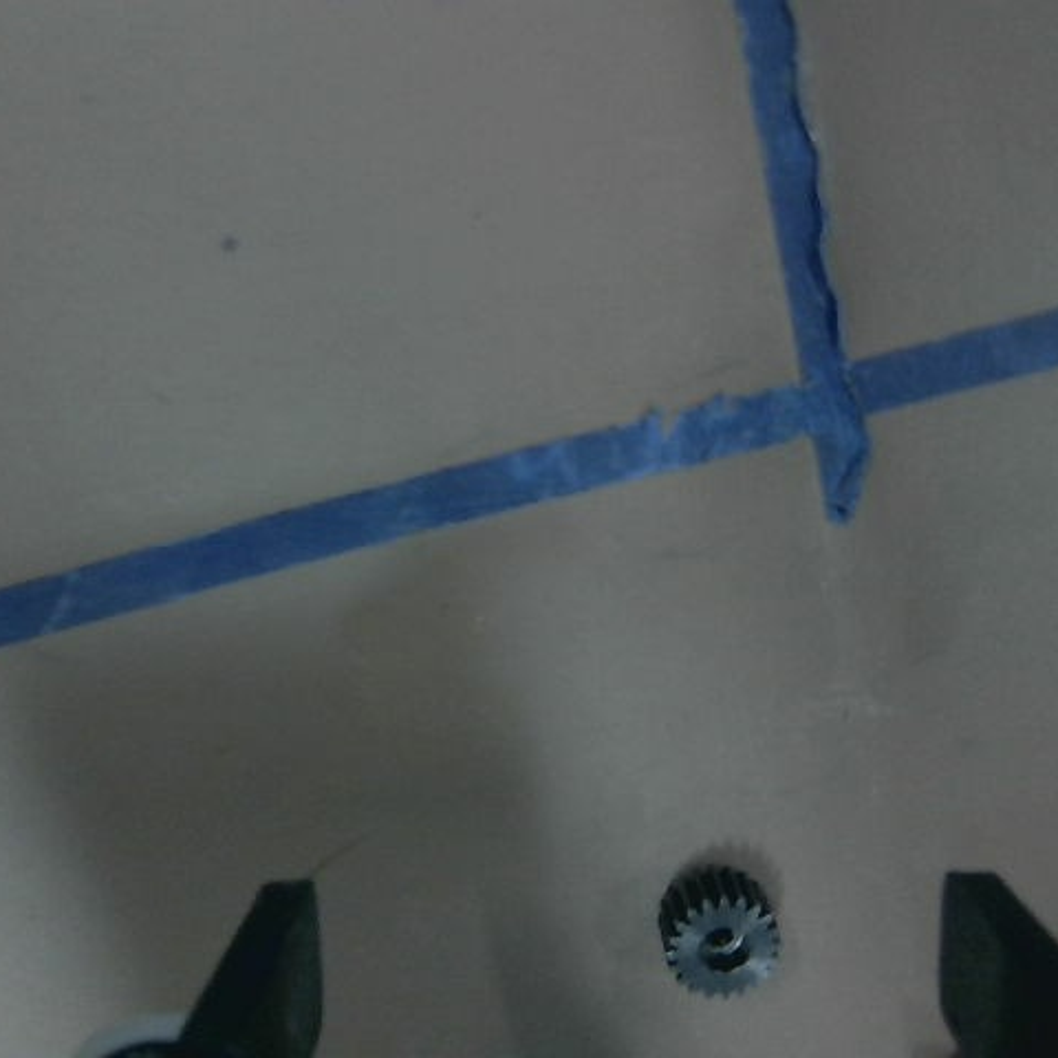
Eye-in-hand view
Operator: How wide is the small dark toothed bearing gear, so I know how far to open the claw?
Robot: 22 millimeters.
